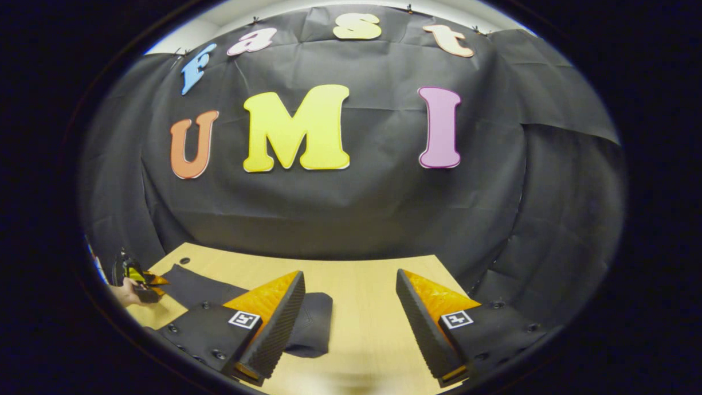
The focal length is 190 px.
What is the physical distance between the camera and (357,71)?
18.28 inches

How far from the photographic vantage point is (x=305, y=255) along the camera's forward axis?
62.6cm

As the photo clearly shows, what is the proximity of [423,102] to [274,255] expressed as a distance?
32.01 inches

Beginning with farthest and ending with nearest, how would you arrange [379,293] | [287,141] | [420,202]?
[420,202] → [287,141] → [379,293]

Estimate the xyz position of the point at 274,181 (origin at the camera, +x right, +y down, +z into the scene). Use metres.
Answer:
(-0.242, -0.058, 0.540)

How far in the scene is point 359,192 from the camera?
0.549 m

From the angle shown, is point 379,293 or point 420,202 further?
point 420,202

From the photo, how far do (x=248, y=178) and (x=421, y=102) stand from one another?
2.078 ft

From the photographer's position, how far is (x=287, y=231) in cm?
59.0

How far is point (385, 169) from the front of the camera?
1.749ft

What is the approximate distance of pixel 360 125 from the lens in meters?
0.505

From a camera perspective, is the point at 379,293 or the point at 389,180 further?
the point at 389,180

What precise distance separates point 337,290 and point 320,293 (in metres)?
0.060

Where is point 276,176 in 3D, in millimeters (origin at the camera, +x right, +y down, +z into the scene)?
(-234, -76, 537)

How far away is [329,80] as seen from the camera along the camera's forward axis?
1.537 feet

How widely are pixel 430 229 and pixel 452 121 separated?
44.3 cm

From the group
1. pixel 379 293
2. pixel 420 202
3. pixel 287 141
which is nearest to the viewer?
pixel 379 293

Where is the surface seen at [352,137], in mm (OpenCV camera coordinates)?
(5, -201, 512)

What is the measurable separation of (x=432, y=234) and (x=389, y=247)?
0.574 feet

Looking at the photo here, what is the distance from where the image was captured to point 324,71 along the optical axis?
1.512 ft

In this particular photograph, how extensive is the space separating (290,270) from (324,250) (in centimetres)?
14.8

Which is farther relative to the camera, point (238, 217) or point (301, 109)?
point (238, 217)

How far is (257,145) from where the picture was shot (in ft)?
1.670
